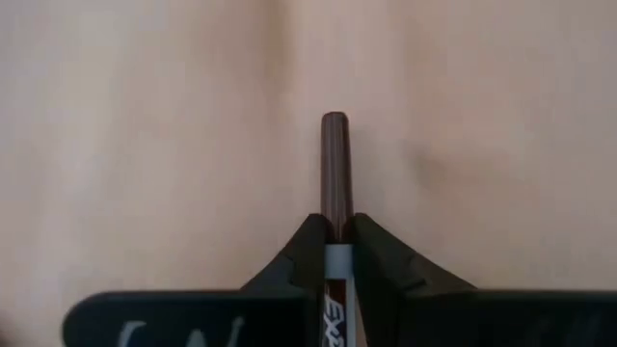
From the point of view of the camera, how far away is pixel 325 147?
0.359 ft

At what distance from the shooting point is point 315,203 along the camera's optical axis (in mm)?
109

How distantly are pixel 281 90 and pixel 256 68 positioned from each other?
1.4 cm

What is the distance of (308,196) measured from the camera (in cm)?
11.0

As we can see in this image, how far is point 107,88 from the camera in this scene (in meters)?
0.129

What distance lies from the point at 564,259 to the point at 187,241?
127 mm

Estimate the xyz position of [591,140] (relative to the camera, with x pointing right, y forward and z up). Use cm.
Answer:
(9.8, 10.8, 1.3)

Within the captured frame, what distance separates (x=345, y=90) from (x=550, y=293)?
98mm

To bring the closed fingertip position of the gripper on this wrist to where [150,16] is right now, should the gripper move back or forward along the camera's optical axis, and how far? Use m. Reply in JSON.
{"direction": "forward", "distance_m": 0.026}

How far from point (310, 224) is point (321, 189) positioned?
0.015 m

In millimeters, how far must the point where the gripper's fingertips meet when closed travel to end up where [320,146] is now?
31

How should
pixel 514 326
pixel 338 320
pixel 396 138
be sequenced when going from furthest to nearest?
pixel 396 138, pixel 338 320, pixel 514 326

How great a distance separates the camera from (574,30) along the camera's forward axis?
0.388 feet

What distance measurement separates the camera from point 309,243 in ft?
0.265

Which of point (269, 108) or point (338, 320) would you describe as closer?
point (338, 320)

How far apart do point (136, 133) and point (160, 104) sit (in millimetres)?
15

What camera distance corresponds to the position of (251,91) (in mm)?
123

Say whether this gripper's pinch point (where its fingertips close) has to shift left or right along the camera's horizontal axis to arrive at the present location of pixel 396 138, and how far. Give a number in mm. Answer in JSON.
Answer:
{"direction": "right", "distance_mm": 21}

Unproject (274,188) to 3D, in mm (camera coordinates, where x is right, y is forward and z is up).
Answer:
(-13, 113, -4)

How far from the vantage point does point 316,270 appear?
0.067 metres

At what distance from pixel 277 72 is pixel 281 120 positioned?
0.067 feet

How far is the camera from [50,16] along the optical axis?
0.140 metres

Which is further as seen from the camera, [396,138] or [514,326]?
[396,138]

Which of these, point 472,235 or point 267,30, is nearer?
point 472,235

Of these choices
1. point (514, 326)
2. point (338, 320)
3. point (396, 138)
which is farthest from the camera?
point (396, 138)

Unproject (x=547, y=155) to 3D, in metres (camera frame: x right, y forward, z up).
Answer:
(0.083, 0.108, 0.007)

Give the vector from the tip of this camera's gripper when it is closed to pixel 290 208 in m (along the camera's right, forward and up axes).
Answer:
(-0.017, 0.001, 0.008)
